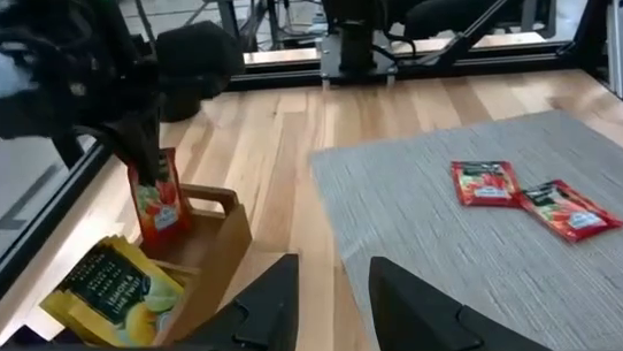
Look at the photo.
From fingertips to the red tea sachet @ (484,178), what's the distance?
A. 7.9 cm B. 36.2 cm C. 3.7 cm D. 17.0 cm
B

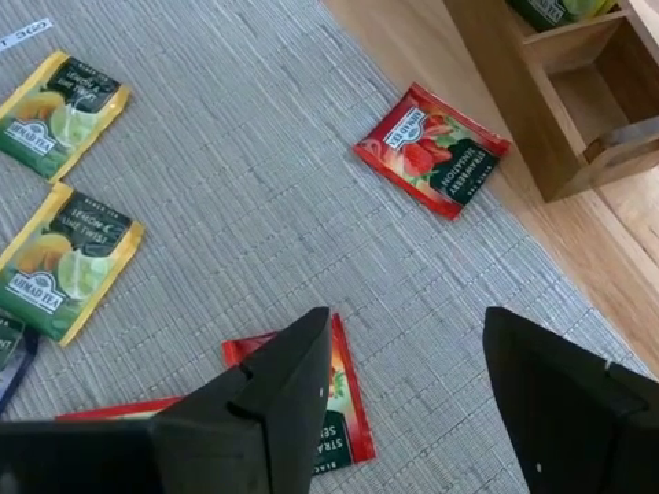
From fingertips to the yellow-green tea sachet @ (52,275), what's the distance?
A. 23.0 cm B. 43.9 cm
A

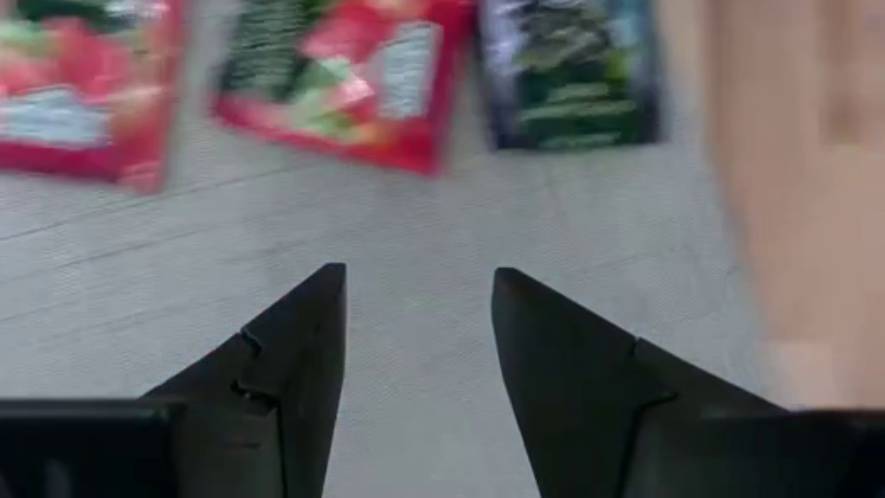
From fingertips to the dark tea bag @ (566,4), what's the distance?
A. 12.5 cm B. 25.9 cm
A

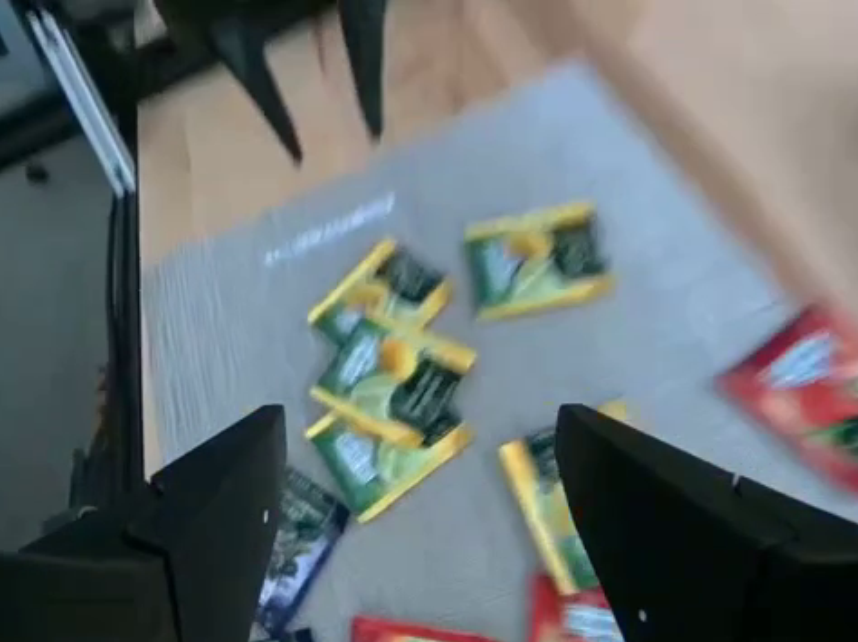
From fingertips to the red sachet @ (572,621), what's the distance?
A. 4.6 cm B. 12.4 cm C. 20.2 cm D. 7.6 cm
C

